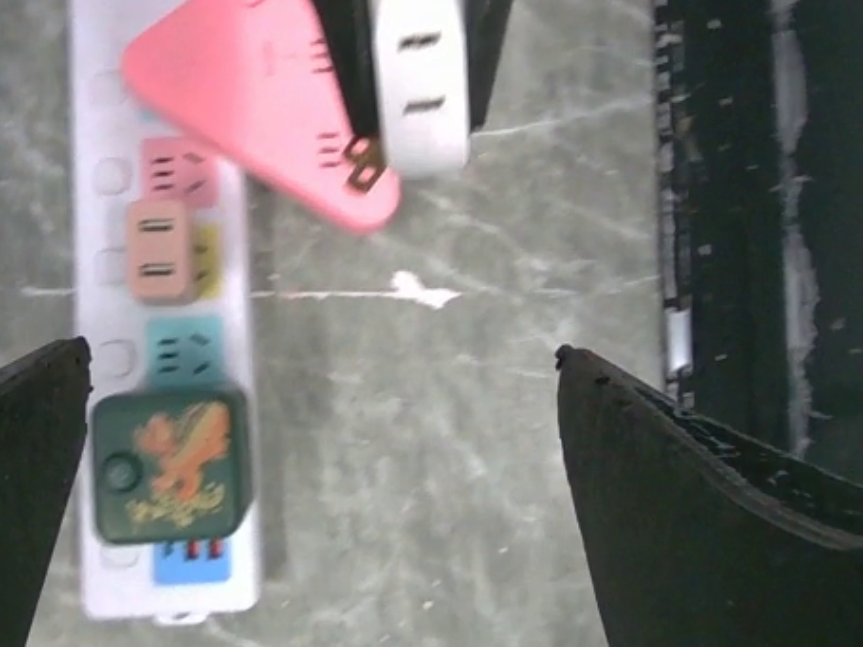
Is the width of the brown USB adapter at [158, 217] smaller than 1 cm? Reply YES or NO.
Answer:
NO
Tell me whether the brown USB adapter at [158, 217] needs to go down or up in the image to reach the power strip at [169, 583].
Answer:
down
